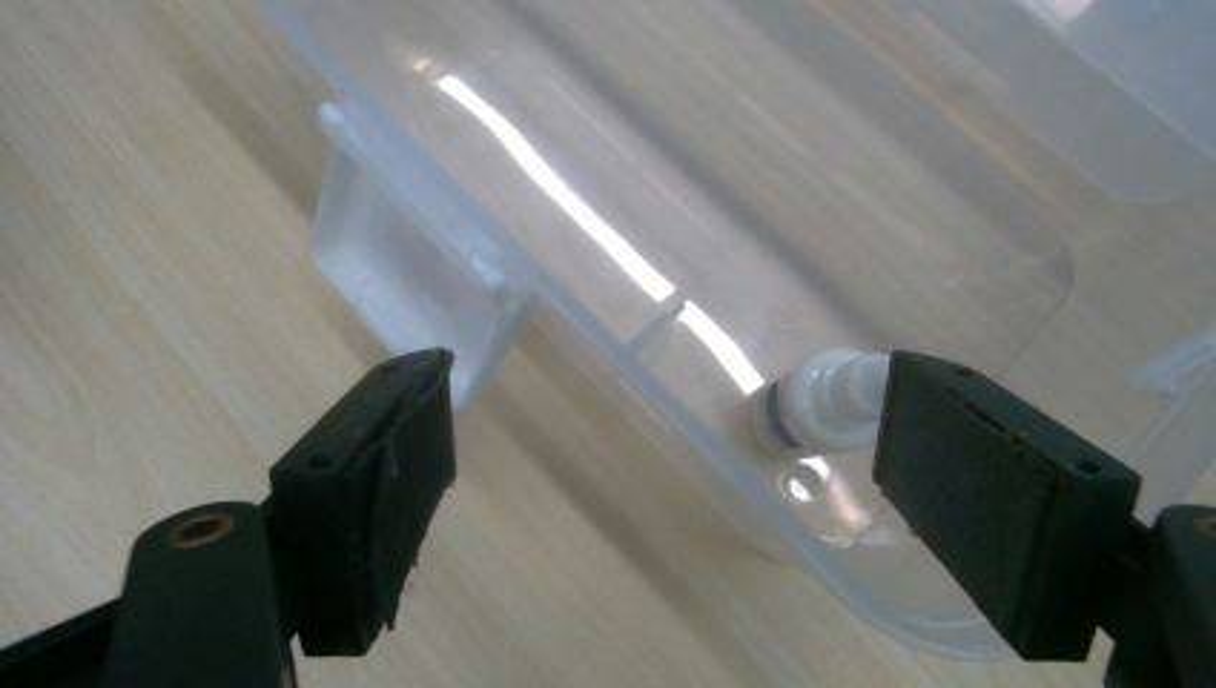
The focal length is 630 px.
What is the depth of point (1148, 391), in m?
0.230
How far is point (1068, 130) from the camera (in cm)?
25.2
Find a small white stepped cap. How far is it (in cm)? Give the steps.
Position in the image: (815, 411)
Edges: (820, 354), (820, 451)
Span in pixels = 451 - 354 = 97 px
Actual span ≈ 3.0 cm
Depth = focal length * actual span / span in pixels = 630 * 3.0 / 97 = 19.5 cm
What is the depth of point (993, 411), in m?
0.078
